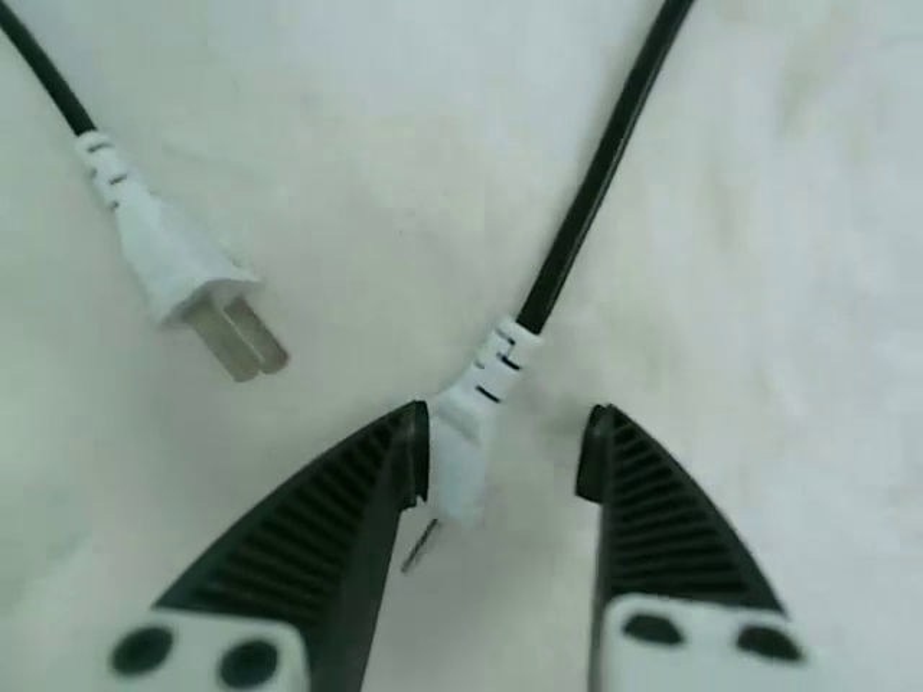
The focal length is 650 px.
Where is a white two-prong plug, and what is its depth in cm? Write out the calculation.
Pixel: (193, 287)
Opposite edges: (144, 289), (200, 230)
Size in pixels = sqrt((200 - 144)^2 + (289 - 230)^2) = 81 px
Physical size: about 1.5 cm
Distance = focal length * physical size / size in pixels = 650 * 1.5 / 81 = 12.0 cm
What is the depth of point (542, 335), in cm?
12.0
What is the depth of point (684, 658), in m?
0.072
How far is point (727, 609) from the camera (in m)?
0.080
